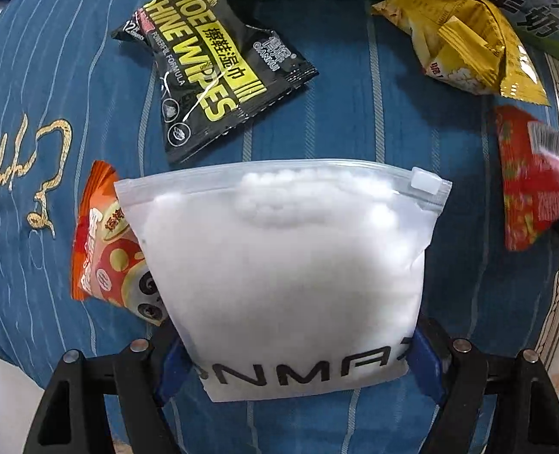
Prompt: Would you say the blue striped cushion @ (361, 111) sits under 30 centimetres away from the camera?
Response: yes

Prompt: Please verify whether the lens is less than 4.8 centimetres from the spot at (431, 374).
Response: no

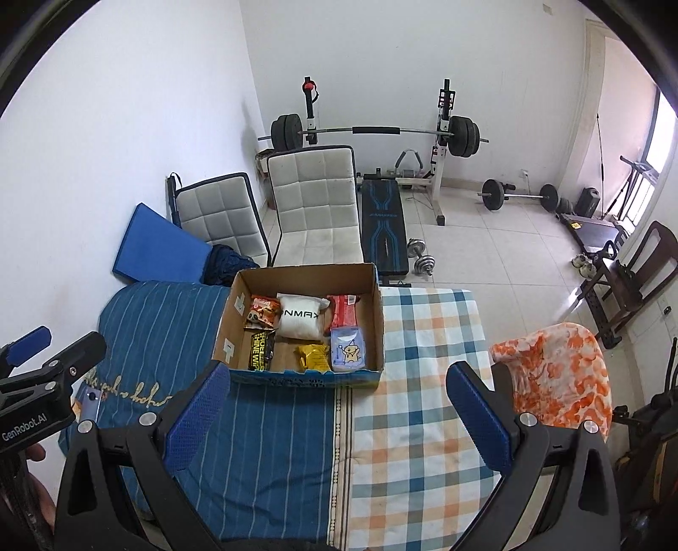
Prompt: Would you say the spot at (530, 214) sits under 300 centimetres away from the camera?
Response: yes

Prompt: Please verify whether the lens is less than 30 centimetres from the spot at (351, 501).
Response: no

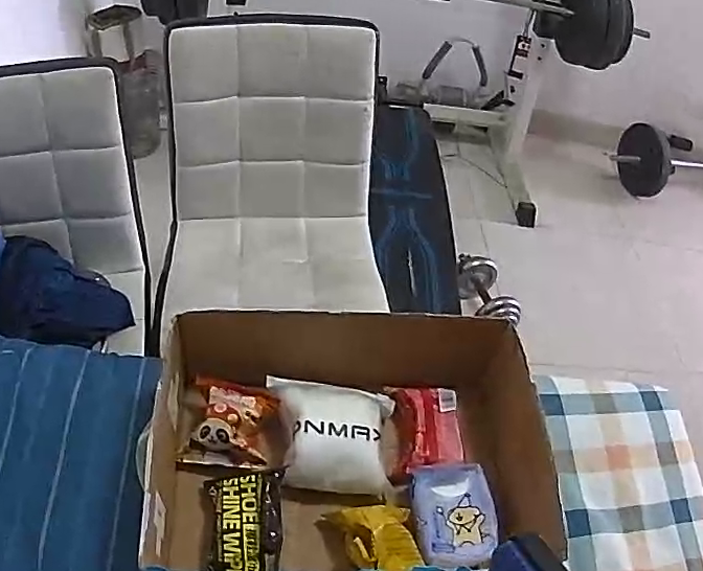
Prompt: Would you say the yellow packet @ (372, 534) sits under 36 centimetres away from the camera?
Response: no

Prompt: Please verify whether the lens is less than 100 centimetres from the blue striped quilt @ (32, 475).
Response: yes

